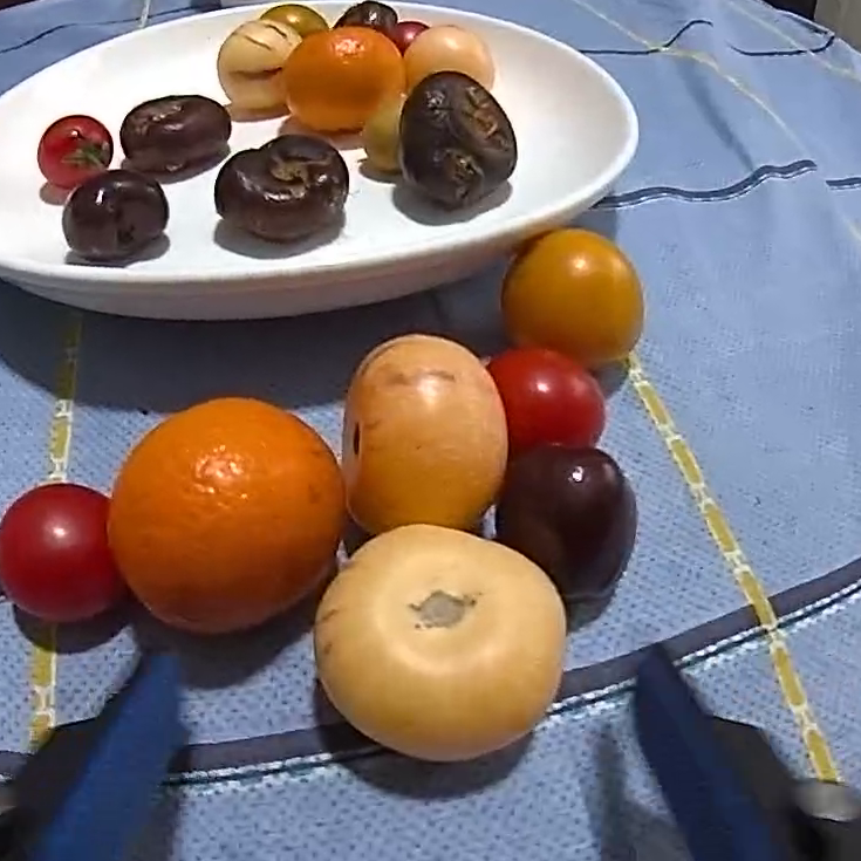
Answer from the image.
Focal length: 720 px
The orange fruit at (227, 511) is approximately forty-three millimetres in width.
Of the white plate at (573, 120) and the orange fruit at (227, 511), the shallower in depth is the orange fruit.
